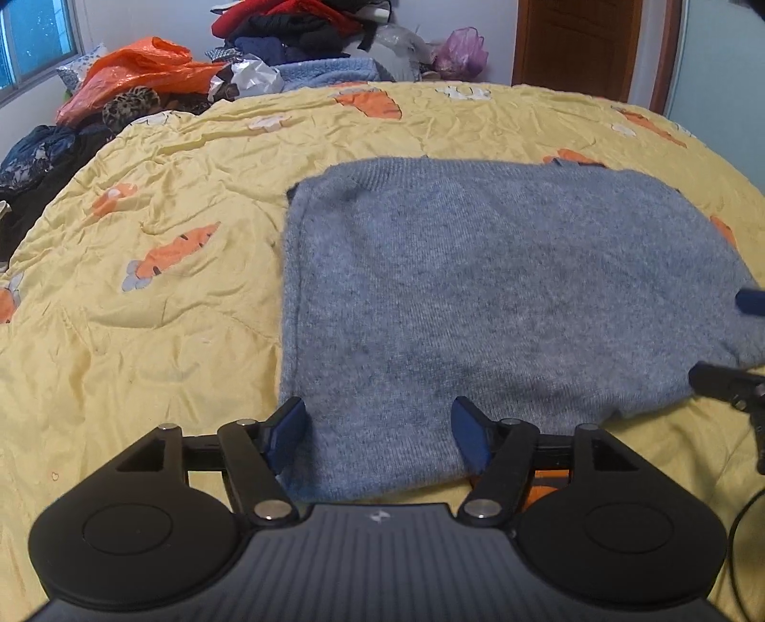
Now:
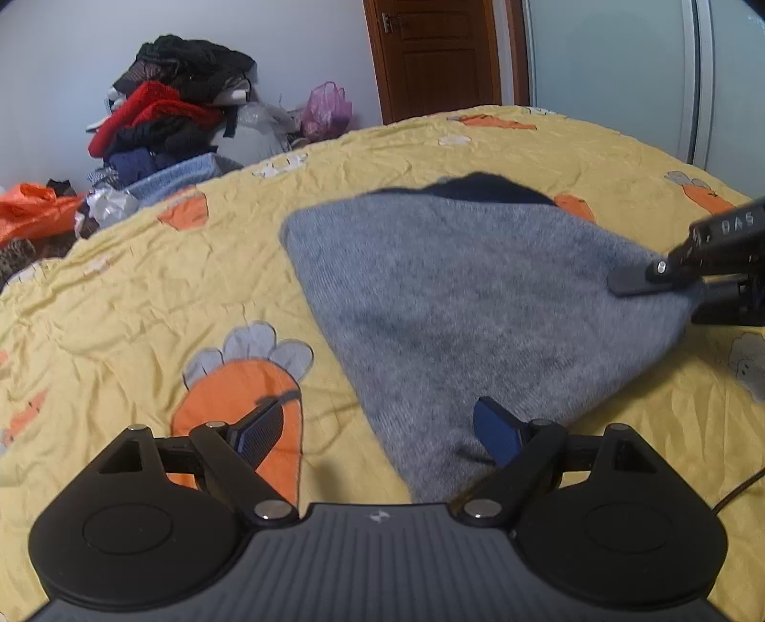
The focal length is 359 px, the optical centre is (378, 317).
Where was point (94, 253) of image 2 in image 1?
[251, 114]
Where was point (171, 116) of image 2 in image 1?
[311, 15]
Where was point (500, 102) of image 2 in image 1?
[626, 100]
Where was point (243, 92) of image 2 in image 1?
[385, 12]
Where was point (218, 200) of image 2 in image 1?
[407, 102]
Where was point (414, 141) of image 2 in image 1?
[589, 117]
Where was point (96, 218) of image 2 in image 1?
[239, 85]
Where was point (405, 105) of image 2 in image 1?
[537, 73]
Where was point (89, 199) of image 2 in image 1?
[234, 66]
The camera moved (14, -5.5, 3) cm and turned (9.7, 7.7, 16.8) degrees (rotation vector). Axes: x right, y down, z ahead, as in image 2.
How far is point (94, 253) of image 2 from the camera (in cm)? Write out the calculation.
Match in image 1: (251, 114)
Lens distortion: too large to triangulate
Depth by eye ~ 45.6 cm
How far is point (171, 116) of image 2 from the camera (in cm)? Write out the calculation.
Match in image 1: (311, 15)
Lens distortion: too large to triangulate
Depth by eye ~ 123.9 cm
